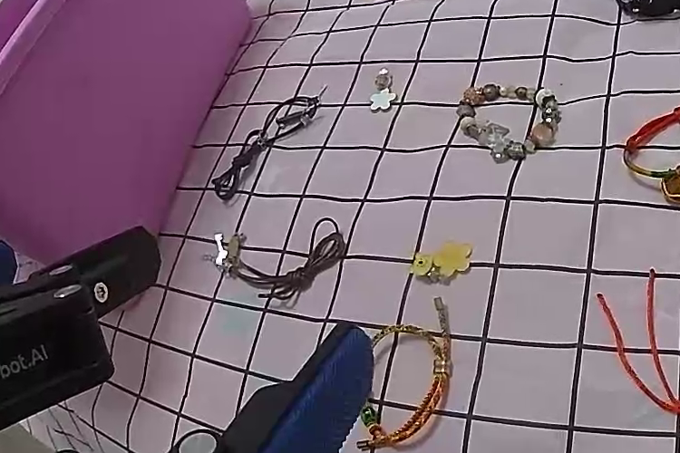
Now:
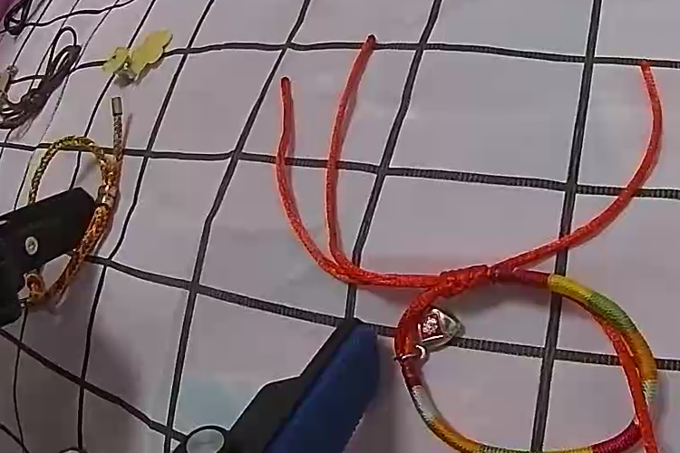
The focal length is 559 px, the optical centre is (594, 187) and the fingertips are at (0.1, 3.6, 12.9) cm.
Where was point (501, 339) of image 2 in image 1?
out of view
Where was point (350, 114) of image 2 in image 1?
[653, 320]
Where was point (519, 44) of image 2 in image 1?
out of view
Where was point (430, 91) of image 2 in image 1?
out of view
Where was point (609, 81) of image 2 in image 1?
out of view
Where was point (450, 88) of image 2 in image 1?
out of view
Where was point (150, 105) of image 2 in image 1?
[471, 304]
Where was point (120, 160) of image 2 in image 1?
[449, 342]
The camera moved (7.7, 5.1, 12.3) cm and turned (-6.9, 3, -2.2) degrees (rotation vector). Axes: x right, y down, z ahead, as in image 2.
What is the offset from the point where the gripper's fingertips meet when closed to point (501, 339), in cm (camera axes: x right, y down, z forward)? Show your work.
Same point in image 1: out of view, so can't triangulate
Estimated depth ~ 11.0 cm
Right of the camera = (x - centre x) * depth / focal length = (501 - 594) * 11.0 / 559 = -1.8 cm
Down from the camera = (y - centre y) * depth / focal length = (339 - 187) * 11.0 / 559 = 3.0 cm
From the fingertips = (right, down, depth) - fingertips = (-1.8, 3.0, 11.0) - (0.1, 3.6, 12.9) = (-1.9, -0.6, -1.9) cm
Is that point where the fingertips would close? maybe
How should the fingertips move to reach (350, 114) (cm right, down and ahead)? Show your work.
Same point in image 1: (653, 320)
Lens distortion: too large to triangulate
Estimated depth ~ 13.6 cm
Right of the camera ~ -6.4 cm
Down from the camera ~ -1.9 cm
From the fingertips = (right, down, depth) - fingertips = (-6.4, -1.9, 13.6) - (0.1, 3.6, 12.9) = (-6.5, -5.5, 0.7) cm
Is that point where the fingertips would close? no
